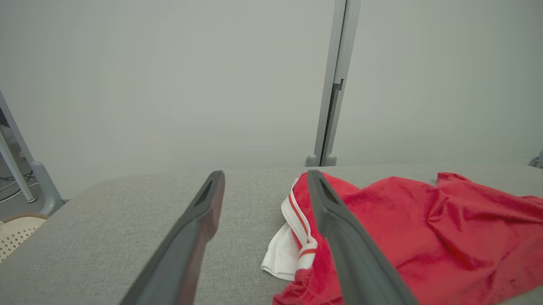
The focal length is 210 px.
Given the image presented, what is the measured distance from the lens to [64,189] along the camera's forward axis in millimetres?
733

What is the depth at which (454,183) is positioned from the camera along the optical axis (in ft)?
0.936

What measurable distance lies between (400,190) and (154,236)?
31.5 cm

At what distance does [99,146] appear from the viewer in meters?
0.674

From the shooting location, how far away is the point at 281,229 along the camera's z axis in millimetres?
260

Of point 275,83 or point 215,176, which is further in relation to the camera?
point 275,83

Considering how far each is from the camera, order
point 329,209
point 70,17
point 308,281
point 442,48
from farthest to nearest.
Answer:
point 442,48, point 70,17, point 308,281, point 329,209

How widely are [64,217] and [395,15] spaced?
0.887 meters

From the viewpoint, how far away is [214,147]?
0.721 metres

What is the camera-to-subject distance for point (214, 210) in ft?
0.278

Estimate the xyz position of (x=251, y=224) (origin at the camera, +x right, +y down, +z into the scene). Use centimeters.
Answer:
(-2.7, 8.4, 27.6)

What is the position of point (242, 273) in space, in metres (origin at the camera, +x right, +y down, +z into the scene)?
(-0.031, 0.117, 0.213)

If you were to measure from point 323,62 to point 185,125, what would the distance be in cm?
47.6

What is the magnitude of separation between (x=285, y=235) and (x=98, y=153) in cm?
75.0

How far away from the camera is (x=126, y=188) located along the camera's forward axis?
1.195 ft

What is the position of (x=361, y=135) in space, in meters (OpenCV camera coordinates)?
(0.327, -0.093, 0.754)

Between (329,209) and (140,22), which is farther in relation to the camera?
(140,22)

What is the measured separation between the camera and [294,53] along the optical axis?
1.991 feet

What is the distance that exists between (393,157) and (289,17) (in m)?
0.624

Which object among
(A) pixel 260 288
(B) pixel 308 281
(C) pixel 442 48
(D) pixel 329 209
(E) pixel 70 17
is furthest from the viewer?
(C) pixel 442 48

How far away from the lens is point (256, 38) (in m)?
0.579

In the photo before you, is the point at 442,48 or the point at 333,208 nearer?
the point at 333,208

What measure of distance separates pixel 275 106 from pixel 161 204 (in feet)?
1.550
